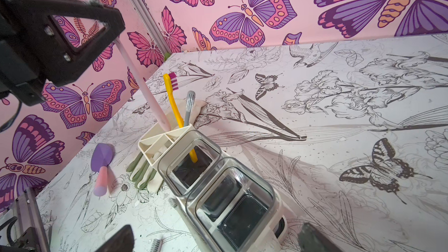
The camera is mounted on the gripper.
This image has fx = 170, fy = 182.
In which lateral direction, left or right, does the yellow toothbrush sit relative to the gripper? left
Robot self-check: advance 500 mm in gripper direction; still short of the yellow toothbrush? no
